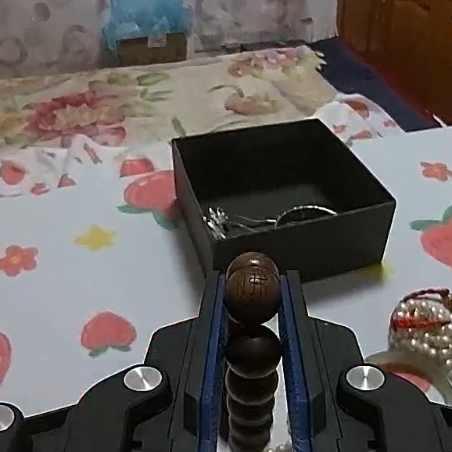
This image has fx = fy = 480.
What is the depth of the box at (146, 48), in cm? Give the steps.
Actual size ≈ 29.7 cm
Edges: (116, 51), (187, 46)
Size in the image = √((187 - 116)² + (51 - 46)²) = 71 px
Distance from the camera = focal length × actual size / size in the image = 480 × 29.7 / 71 = 200.8 cm
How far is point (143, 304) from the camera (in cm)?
30.3
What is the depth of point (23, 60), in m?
1.933
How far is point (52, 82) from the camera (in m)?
1.334
